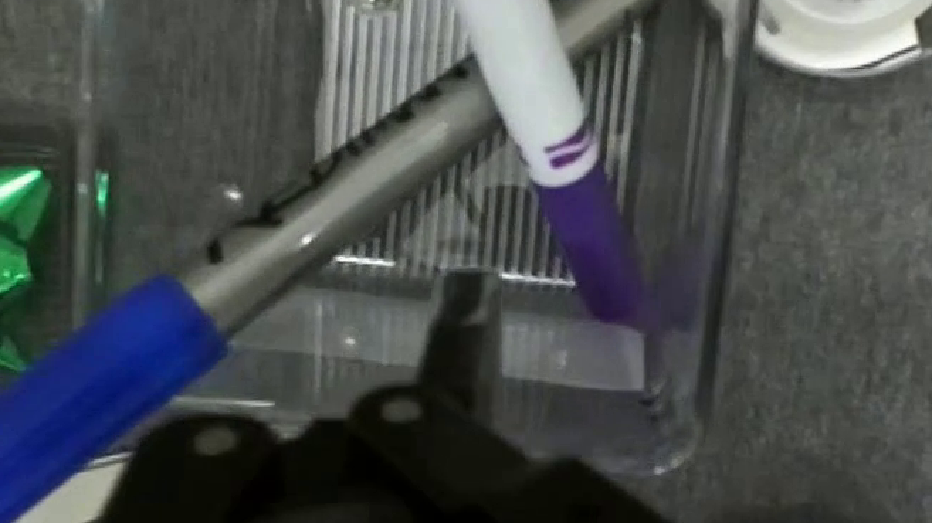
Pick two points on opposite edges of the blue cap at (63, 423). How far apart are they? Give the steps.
True size ~ 1.6 cm
Endpoints: (24, 373), (91, 459)
Size in the image = sqrt((91 - 24)**2 + (459 - 373)**2) = 109 px
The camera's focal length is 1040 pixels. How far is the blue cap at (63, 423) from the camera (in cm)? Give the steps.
Depth = focal length * true size / size in the image = 1040 * 1.6 / 109 = 15.3 cm
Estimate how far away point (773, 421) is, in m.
0.239
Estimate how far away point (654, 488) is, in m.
0.243
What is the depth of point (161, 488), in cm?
10.0
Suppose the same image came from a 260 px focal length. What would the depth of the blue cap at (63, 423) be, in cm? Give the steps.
Depth = focal length * true size / size in the image = 260 * 1.6 / 109 = 3.8 cm
